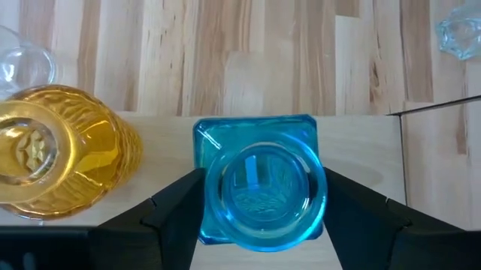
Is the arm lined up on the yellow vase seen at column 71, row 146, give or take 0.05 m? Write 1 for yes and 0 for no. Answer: 0
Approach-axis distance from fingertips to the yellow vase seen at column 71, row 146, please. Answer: about 0.008 m
